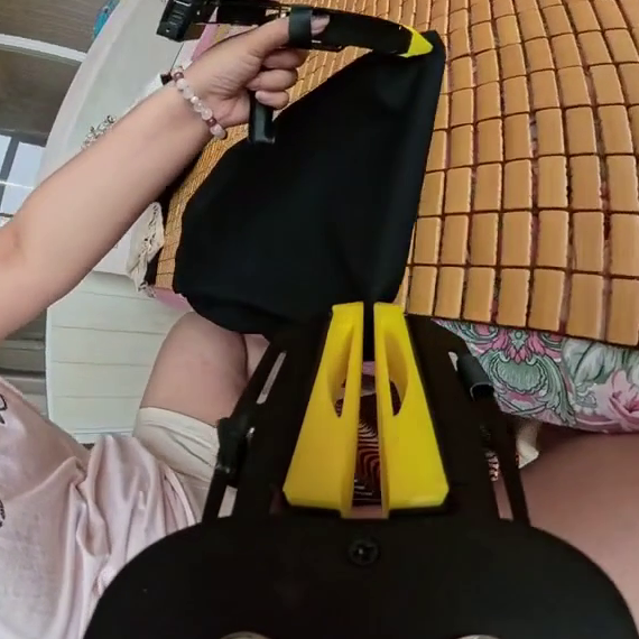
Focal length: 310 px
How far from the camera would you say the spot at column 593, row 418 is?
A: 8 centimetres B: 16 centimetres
B
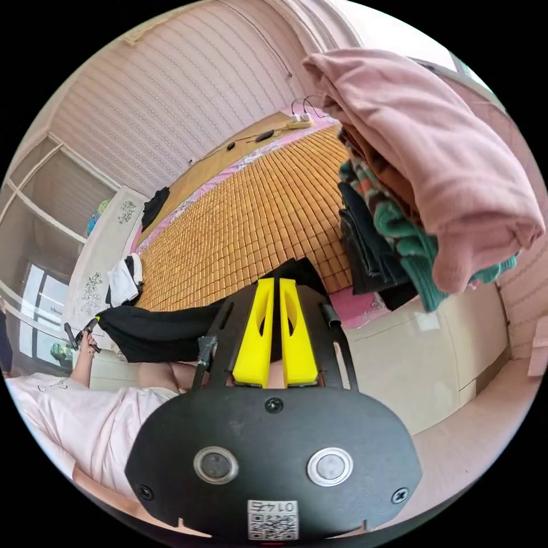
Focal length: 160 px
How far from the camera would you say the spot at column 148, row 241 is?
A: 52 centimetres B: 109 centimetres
B
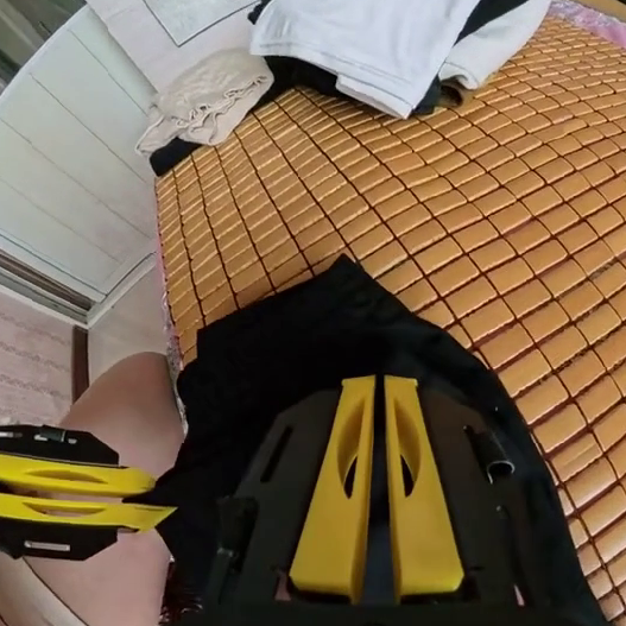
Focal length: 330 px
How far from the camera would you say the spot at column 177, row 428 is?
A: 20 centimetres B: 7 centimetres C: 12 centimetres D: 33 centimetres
D
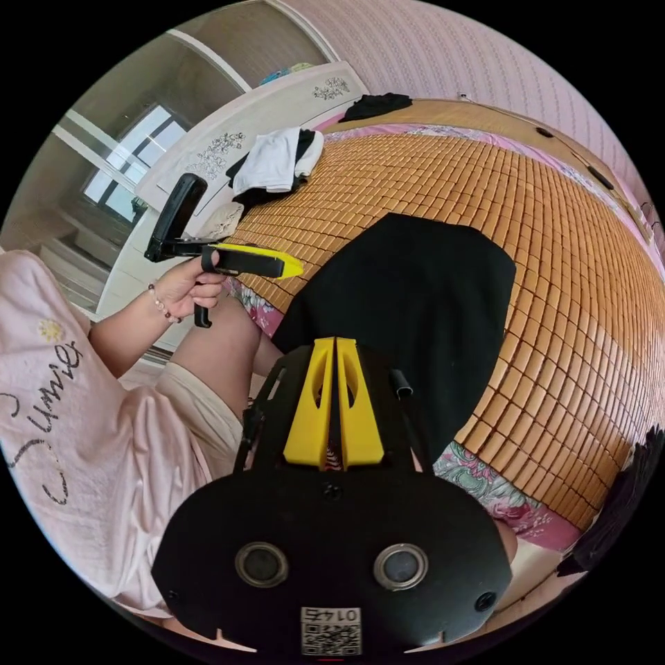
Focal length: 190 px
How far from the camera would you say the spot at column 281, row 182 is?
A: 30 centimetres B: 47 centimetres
B
